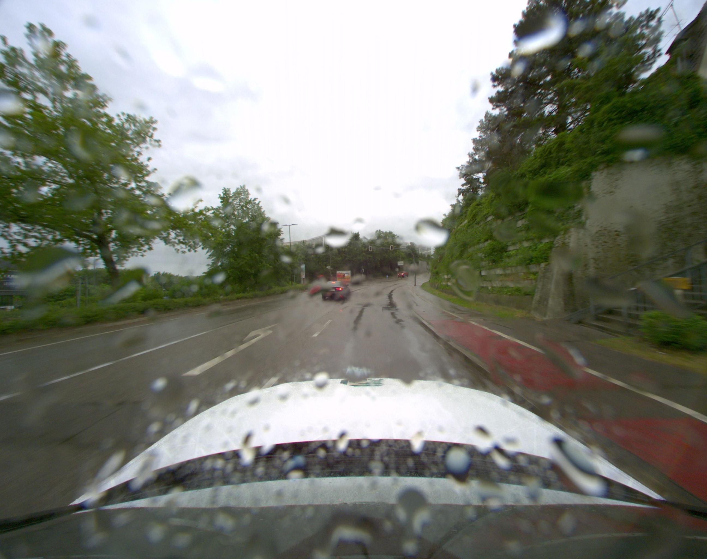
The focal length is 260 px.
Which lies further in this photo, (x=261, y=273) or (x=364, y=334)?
(x=261, y=273)

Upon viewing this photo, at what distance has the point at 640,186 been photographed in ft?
26.7

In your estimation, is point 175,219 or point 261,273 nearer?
point 175,219

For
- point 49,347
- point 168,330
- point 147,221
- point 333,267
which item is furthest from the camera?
point 333,267

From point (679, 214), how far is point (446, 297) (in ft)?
36.5

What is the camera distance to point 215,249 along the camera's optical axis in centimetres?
2056

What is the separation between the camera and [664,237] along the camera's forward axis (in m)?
7.78

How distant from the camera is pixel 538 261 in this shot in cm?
958

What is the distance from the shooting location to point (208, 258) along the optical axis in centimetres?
2182

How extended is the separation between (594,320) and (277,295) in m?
21.4

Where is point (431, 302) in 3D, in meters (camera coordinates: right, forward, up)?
(4.23, 15.24, -1.39)

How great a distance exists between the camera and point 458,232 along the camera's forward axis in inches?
885

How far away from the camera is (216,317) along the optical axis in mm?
11219

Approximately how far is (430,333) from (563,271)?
197 inches

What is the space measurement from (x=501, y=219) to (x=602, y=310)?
27.4 ft

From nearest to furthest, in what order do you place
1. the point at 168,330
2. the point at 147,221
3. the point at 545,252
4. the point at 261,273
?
the point at 168,330
the point at 545,252
the point at 147,221
the point at 261,273

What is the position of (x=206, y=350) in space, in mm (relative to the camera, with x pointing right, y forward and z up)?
(-3338, 5815, -1567)

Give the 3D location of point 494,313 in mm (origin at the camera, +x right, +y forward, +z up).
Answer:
(5180, 10081, -1326)

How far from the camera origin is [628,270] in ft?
22.8

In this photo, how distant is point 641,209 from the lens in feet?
26.4

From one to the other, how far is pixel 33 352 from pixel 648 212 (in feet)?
54.6

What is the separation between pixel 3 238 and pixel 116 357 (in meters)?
12.2
